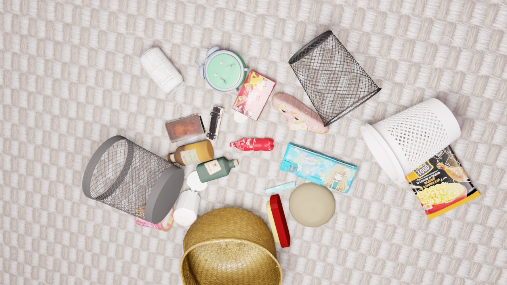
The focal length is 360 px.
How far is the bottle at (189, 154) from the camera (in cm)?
118.4
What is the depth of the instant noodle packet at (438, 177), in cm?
109.1
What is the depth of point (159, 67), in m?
1.09
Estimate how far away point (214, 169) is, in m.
1.15
